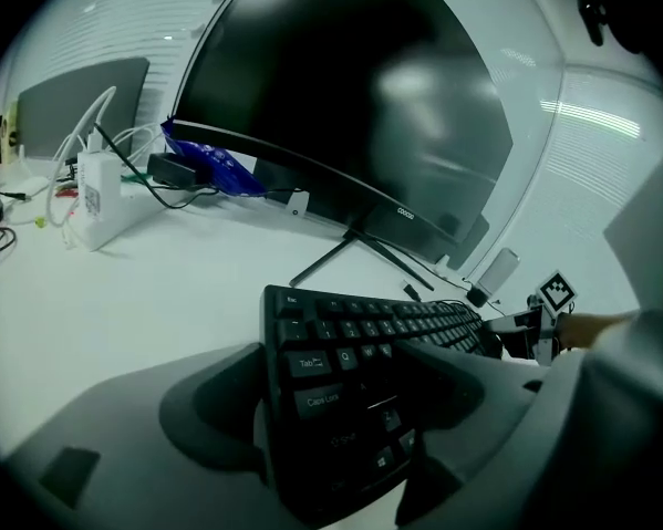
What's the distance from my viewpoint to the keyboard near (351, 356), in cm? Reply in plain English.
Answer: About 9.9 centimeters.
does the camera sit more than 18 centimeters from the spot at (248, 336)
Answer: Nope.
From the viewpoint of this shot, is the spot at (306, 398) under 3 centimeters away?
Answer: Nope.
Kindly provide the distance between the keyboard near (351, 356) and the spot at (306, 398). I need it in cm. Reply in plain English.
Answer: That's roughly 3.8 centimeters.
The spot at (187, 278) — depth, in cm? Reply in plain English.
Answer: Maybe 12.7 centimeters.
